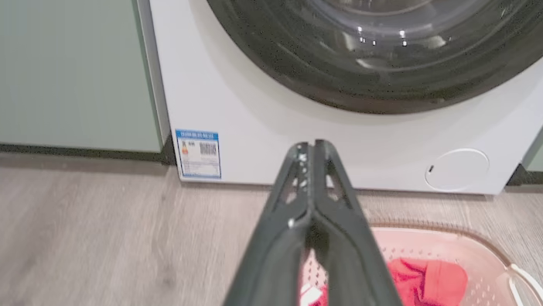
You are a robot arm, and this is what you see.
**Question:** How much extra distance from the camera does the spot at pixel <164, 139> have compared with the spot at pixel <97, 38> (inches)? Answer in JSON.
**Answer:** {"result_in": 5.4}

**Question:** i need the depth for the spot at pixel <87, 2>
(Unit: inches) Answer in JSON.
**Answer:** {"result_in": 19.5}

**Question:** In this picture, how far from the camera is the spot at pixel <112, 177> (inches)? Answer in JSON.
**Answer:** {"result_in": 30.3}

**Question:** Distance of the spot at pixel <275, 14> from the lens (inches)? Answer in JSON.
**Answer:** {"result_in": 18.0}

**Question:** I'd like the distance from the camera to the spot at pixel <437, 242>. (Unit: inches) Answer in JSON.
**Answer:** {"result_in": 19.7}

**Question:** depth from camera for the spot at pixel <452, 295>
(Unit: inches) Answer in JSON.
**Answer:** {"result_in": 19.4}

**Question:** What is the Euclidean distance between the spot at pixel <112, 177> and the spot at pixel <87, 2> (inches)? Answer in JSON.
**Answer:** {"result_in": 14.5}

